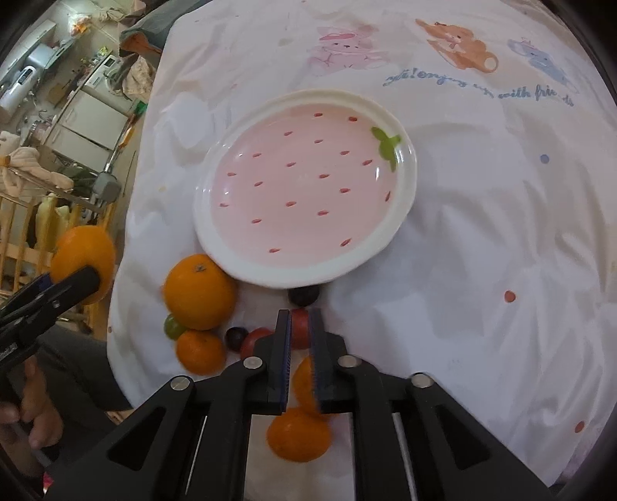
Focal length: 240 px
<question>Which lies at the greater depth: point 392,229 or point 109,209?</question>
<answer>point 109,209</answer>
<question>Which lies at the greater depth: point 307,114 or point 108,271?</question>
<answer>point 307,114</answer>
<question>Which lies at the greater depth: point 341,320 or point 469,356?</question>
<answer>point 341,320</answer>
